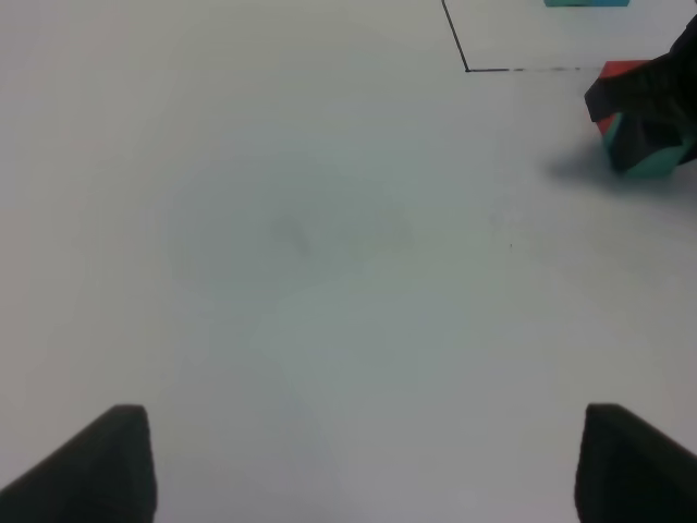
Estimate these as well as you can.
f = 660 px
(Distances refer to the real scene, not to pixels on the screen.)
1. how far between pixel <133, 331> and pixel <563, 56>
41 centimeters
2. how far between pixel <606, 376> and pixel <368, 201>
19 centimeters
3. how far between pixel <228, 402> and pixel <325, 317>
8 centimeters
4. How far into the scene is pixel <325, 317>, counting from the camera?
39 centimeters
